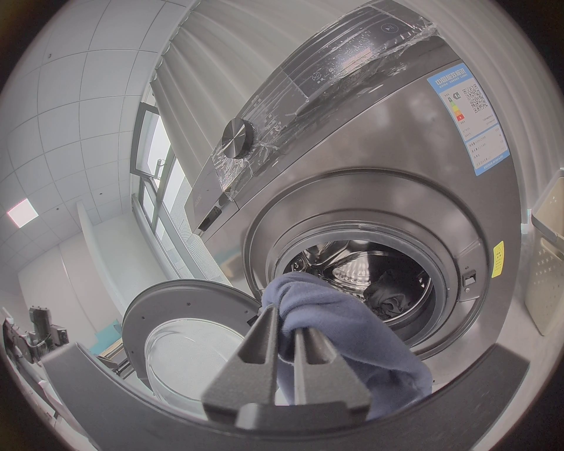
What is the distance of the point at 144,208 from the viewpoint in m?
2.677

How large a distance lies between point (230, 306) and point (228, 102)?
101.1cm

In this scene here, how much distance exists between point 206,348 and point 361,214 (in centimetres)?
37.3

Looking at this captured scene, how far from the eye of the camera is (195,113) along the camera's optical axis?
2.808 ft

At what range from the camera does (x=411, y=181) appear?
5.01 inches

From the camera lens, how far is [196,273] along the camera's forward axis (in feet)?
7.503

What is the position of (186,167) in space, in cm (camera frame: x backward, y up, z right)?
(-108.9, 47.7, -78.8)

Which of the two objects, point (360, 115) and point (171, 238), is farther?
point (171, 238)

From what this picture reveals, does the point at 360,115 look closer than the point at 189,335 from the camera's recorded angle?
Yes

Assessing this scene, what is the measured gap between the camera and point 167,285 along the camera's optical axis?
10.86 inches

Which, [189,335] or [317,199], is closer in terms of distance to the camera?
[317,199]

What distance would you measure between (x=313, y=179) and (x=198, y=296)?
1.044 feet

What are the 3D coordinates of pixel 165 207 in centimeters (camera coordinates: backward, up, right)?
(-222.2, 29.8, -200.5)

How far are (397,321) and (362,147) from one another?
0.366 metres

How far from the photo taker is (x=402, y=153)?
4.71 inches

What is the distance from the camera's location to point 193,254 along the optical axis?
2.249 m

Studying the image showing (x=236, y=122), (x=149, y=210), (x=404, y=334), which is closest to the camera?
(x=236, y=122)

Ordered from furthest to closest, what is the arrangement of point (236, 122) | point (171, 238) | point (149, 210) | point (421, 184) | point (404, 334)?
point (149, 210)
point (171, 238)
point (404, 334)
point (236, 122)
point (421, 184)

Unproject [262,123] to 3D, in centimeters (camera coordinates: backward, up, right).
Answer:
(-17.4, 13.2, -2.6)

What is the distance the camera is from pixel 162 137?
1.556 m

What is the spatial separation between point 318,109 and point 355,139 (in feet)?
0.170

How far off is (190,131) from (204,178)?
3.447 ft

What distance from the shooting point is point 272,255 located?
0.280 meters
